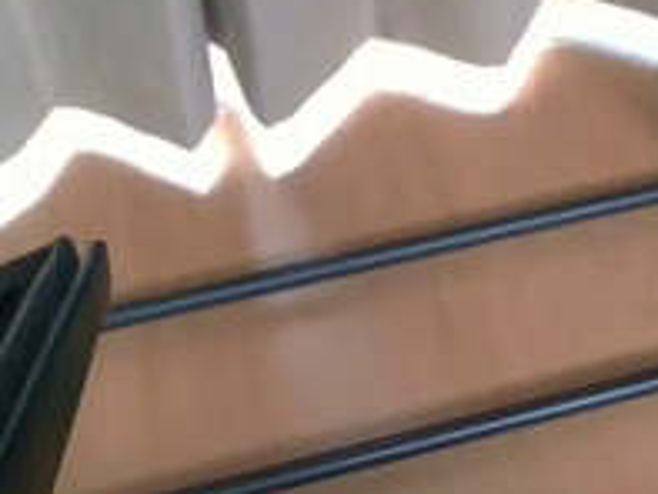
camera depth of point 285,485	0.794 m.
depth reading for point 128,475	0.817 m.
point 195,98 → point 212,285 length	0.159 m.
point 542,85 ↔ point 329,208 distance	0.242 m.
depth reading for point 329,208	0.956 m.
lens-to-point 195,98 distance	0.932 m.
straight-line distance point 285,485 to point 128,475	0.119 m.
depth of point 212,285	0.898 m.
